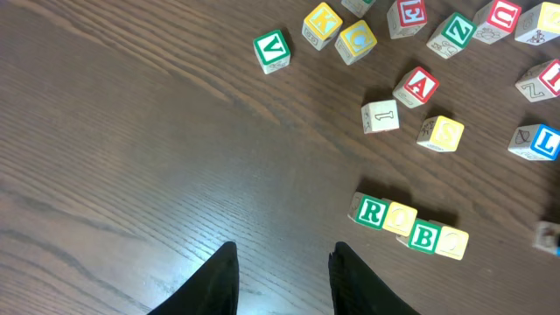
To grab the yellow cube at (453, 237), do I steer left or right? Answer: right
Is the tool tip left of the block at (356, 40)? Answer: yes
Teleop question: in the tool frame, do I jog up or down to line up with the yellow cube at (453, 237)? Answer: down
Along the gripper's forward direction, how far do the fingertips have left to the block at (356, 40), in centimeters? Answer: 24.6 cm
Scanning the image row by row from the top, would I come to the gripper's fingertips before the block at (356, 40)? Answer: no
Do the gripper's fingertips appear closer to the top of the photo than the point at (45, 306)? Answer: yes
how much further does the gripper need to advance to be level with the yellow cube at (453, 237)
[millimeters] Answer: 158 mm
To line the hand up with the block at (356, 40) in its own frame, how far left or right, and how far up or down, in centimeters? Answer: right: 7.7 cm, then up: 5.2 cm
